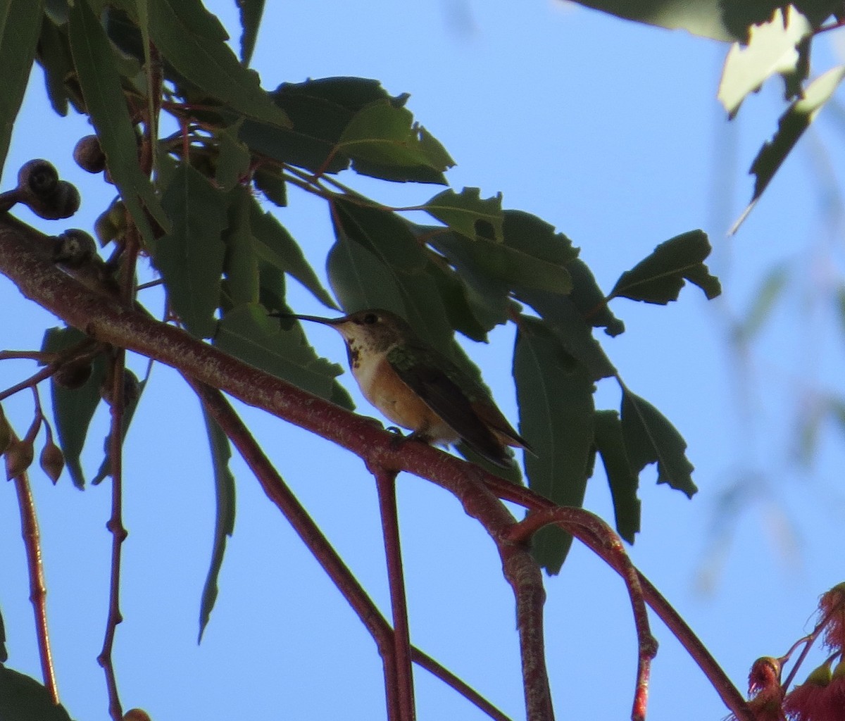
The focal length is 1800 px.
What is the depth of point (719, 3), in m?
0.407
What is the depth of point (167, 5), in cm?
53.9
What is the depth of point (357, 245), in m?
0.623
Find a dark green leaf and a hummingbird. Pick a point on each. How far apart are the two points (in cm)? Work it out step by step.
Dark green leaf: at (554, 429), depth ≈ 61.9 cm
Hummingbird: at (422, 384), depth ≈ 66.9 cm
Gap across the image ≈ 4.8 cm
Depth gap = 66.9 - 61.9 = 5.0 cm
Distance = sqrt(gap across the image^2 + depth gap^2) = sqrt(4.8^2 + 5.0^2) = 6.9 cm
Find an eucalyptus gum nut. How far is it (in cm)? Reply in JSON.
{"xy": [55, 203], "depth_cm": 58.2}
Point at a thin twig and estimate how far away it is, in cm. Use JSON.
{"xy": [115, 531], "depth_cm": 50.6}
